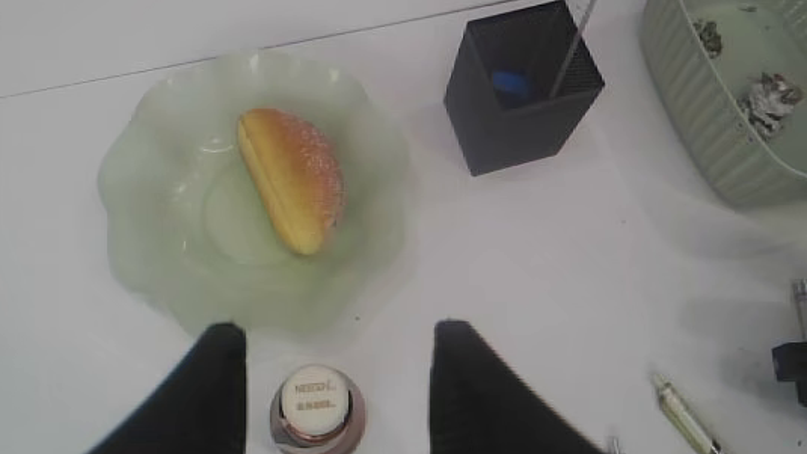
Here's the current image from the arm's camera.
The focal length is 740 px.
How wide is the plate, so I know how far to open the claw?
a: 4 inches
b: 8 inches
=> b
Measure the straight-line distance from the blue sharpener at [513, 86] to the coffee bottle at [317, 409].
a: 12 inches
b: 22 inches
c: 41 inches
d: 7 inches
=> a
